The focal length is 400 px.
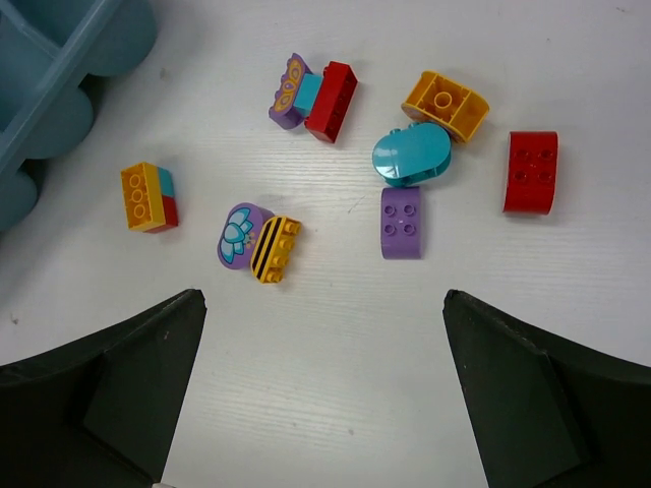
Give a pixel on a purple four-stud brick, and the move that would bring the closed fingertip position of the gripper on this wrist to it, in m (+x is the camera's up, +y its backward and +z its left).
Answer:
(405, 222), offset (0.037, -0.181, -0.068)

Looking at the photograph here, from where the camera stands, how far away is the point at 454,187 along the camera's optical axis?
1.108ft

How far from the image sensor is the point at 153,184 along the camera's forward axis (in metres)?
0.401

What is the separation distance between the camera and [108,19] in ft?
1.213

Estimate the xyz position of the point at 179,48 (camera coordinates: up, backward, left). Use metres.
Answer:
(0.218, -0.446, 0.160)

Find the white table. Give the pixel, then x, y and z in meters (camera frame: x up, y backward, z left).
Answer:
(335,334), at (-0.083, -0.360, -0.012)

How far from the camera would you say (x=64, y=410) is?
0.073m

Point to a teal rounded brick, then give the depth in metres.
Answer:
(411, 154), 0.320 metres

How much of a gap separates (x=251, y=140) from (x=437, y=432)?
317 millimetres

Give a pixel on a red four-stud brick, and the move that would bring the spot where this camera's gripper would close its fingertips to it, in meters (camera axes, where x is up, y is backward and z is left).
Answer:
[531, 171], offset (0.072, -0.136, -0.150)

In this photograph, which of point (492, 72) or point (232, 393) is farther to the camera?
point (232, 393)

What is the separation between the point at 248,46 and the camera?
417 mm

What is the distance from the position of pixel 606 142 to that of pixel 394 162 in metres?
0.162

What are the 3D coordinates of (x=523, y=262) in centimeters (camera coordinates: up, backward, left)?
(-1.6, -31.6, -15.9)

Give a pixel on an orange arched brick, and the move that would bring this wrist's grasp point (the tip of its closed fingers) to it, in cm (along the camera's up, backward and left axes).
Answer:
(446, 104), offset (13.0, -16.8, -9.8)

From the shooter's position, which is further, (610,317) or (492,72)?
(492,72)

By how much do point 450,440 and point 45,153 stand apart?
50.4 cm

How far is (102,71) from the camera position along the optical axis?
42.4cm

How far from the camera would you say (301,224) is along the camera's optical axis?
14.95 inches

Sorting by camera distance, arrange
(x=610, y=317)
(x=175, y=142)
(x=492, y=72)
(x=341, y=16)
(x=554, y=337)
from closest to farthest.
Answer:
(x=554, y=337) → (x=610, y=317) → (x=492, y=72) → (x=341, y=16) → (x=175, y=142)

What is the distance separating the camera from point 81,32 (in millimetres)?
365

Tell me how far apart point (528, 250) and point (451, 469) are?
186mm
